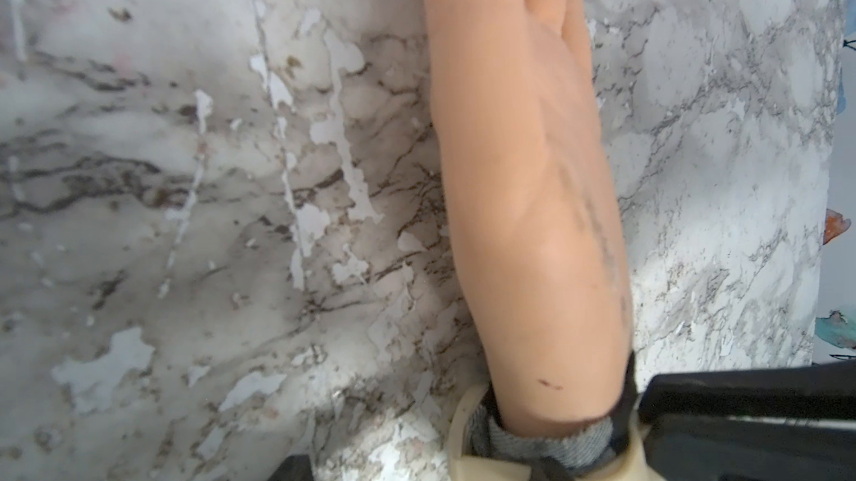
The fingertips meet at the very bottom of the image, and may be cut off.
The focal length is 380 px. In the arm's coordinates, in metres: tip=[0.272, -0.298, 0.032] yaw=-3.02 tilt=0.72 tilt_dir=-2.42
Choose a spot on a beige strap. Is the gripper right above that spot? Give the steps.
Beige strap: pixel (492, 479)
Spot straight below the gripper: (376, 435)
Gap right in the image ≈ 0.021 m
Gap up in the image ≈ -0.008 m
Image right, in the arm's axes = (cos(yaw), sin(yaw)) = (cos(-3.02), sin(-3.02)) = (-0.993, -0.121)
Image up, in the arm's axes = (-sin(yaw), cos(yaw)) = (0.121, -0.993)
Move = gap right × image right + gap up × image up = 0.021 × (-0.993, -0.121) + (-0.008) × (0.121, -0.993) = (-0.022, 0.005) m
Goal = tip + move = (0.272, -0.298) + (-0.022, 0.005) = (0.250, -0.293) m
Length of the move = √((-0.022)² + 0.005²) = 0.023 m
Lined up (within 0.02 m)? 0.023 ≥ 0.02, so no
